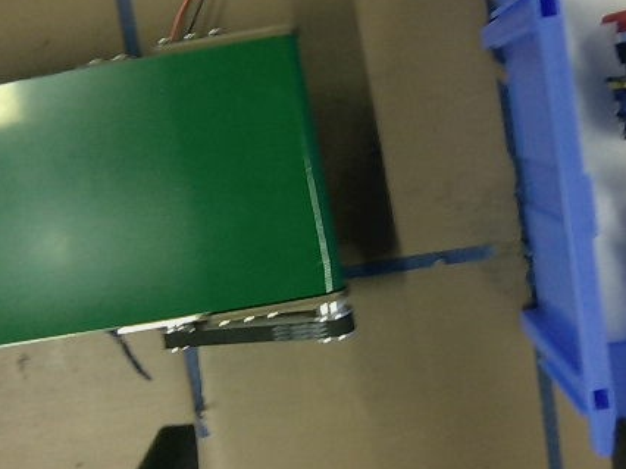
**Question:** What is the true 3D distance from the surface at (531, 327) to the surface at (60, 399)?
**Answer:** 32.5 cm

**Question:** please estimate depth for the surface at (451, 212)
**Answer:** 45.5 cm

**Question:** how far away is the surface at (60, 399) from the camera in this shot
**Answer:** 49.4 cm

